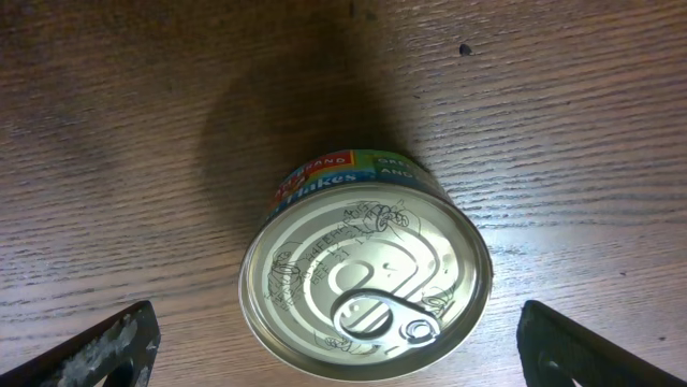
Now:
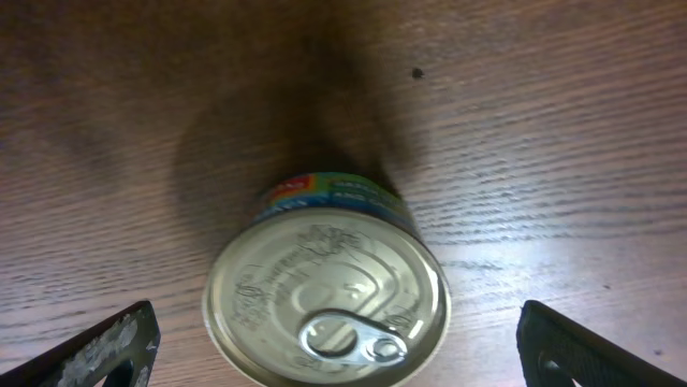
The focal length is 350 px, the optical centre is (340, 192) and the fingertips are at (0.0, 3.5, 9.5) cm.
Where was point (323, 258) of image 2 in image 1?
[367, 236]
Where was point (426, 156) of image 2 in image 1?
[464, 137]
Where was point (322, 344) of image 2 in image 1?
[355, 325]
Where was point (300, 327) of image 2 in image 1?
[334, 307]
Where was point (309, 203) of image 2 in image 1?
[358, 178]
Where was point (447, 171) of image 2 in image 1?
[483, 153]
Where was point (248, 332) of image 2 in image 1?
[280, 312]
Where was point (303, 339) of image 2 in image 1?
[336, 319]
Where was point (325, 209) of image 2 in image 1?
[376, 184]
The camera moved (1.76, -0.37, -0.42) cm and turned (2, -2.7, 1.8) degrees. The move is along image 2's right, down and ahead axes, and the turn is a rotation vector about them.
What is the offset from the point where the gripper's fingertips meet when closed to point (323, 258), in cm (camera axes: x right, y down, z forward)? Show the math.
Match in image 1: (367, 236)
Lens distortion: small
With the camera's turn undone = (367, 236) rotated by (-2, 2.7, -1.8) degrees = (385, 248)
Shift in x = 385 − 323 = 62 px
Pixels from centre = 385 − 340 = 45 px
Depth = (focal length × move right − pixels from centre × move ahead) / shift = (350 × 1.76 − 45 × (-0.42)) / 62 = (616 − (-18.9)) / 62 = 634.9 / 62 = 10.2 cm
Right of the camera = (x − centre x) × depth / focal length = (323 − 340) × 10.2 / 350 = -0.5 cm
Down from the camera = (y − centre y) × depth / focal length = (258 − 192) × 10.2 / 350 = 1.9 cm
Offset = (right, down, depth) − fingertips = (-0.5, 1.9, 10.2) − (0.0, 3.5, 9.5) = (-0.5, -1.6, 0.7) cm
Between the fingers? maybe
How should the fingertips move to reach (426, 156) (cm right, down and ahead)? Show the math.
Match in image 1: (464, 137)
Lens distortion: small
With the camera's turn undone = (464, 137) rotated by (-2, 2.7, -1.8) degrees = (481, 144)
Shift in x = 481 − 426 = 55 px
Pixels from centre = 481 − 340 = 141 px
Depth = (focal length × move right − pixels from centre × move ahead) / shift = (350 × 1.76 − 141 × (-0.42)) / 55 = (616 − (-59.22)) / 55 = 675.22 / 55 = 12.3 cm
Right of the camera = (x − centre x) × depth / focal length = (426 − 340) × 12.3 / 350 = 3.0 cm
Down from the camera = (y − centre y) × depth / focal length = (156 − 192) × 12.3 / 350 = -1.3 cm
Offset = (right, down, depth) − fingertips = (3.0, -1.3, 12.3) − (0.0, 3.5, 9.5) = (3.0, -4.8, 2.8) cm
Between the fingers? no
